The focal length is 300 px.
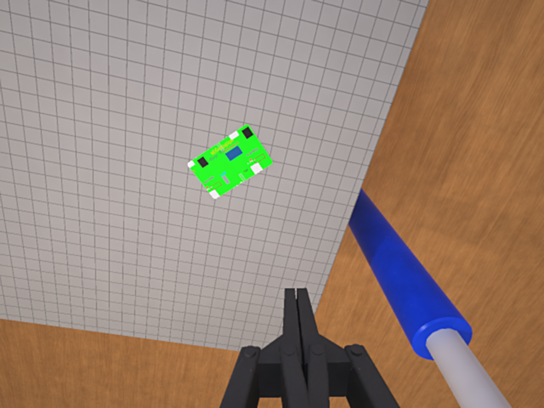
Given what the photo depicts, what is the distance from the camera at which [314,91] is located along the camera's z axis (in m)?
0.32

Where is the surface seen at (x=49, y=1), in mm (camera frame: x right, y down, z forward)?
(-209, -191, 284)

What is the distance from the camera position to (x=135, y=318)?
44.9cm

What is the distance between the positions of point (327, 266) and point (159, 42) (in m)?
0.33

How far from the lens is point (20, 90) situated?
0.32 metres

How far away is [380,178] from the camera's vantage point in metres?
1.05

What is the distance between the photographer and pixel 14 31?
0.29 meters

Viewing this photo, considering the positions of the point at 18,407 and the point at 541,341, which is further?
the point at 18,407

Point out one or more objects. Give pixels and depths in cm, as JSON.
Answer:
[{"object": "card", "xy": [230, 161], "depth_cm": 35.1}]

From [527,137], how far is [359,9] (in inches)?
40.87

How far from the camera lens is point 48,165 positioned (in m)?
0.35

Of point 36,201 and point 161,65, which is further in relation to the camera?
point 36,201

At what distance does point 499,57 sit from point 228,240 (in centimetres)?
101.0

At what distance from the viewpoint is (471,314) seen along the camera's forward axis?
1.32 metres

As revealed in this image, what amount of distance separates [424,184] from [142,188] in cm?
98.4

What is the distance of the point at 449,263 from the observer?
1.20 m

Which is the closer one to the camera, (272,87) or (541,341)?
(272,87)

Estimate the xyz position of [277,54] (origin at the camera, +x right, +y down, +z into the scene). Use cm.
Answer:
(0.6, -15.2, 30.6)
